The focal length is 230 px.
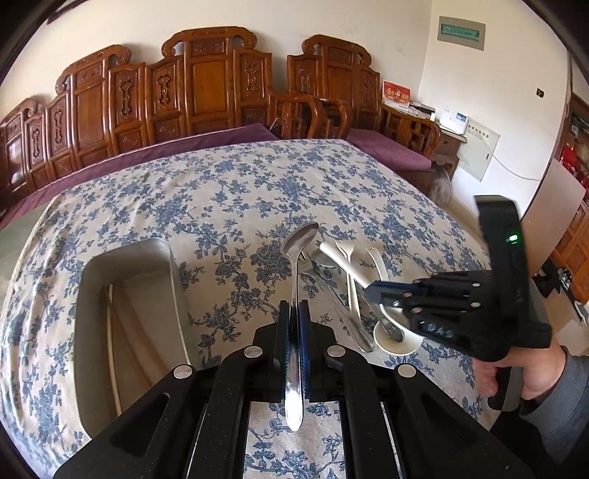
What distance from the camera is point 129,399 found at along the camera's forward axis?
0.458ft

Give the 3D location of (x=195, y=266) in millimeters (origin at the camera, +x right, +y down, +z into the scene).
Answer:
(-126, 20, 270)

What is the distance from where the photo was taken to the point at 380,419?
47 millimetres

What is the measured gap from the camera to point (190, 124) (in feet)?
3.197

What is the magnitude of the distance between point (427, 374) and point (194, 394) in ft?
0.783

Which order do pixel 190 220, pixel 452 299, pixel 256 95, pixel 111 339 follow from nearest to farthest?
1. pixel 452 299
2. pixel 111 339
3. pixel 190 220
4. pixel 256 95

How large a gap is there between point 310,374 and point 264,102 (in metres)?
1.340

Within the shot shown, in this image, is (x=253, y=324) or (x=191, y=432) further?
(x=253, y=324)

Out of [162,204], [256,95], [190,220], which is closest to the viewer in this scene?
[190,220]

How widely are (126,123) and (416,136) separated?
5.510 feet

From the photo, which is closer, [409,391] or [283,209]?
[409,391]

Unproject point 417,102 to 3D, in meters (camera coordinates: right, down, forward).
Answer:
(1.094, -1.317, 1.473)

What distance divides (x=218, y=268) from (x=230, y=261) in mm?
19

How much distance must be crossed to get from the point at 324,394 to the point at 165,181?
1.645ft

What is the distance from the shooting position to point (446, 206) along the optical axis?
60.91 inches

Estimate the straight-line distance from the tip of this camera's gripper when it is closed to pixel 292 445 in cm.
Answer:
13.2

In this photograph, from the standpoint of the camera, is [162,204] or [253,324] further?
[162,204]

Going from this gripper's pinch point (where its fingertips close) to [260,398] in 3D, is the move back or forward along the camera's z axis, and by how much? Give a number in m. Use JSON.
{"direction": "back", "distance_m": 0.065}

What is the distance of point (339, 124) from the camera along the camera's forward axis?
851 millimetres

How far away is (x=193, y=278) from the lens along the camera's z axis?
0.842ft

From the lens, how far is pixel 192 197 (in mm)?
380

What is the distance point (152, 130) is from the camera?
2.945ft

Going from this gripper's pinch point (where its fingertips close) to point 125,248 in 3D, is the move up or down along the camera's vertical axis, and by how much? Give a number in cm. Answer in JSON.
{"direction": "up", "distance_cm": 3.7}

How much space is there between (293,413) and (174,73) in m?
1.373

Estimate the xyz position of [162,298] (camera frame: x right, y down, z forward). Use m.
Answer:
(-0.154, 0.055, 0.229)

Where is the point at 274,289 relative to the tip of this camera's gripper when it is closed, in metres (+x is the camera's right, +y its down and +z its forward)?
(-0.022, 0.010, 0.128)

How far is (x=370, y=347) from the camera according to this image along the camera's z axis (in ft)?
0.702
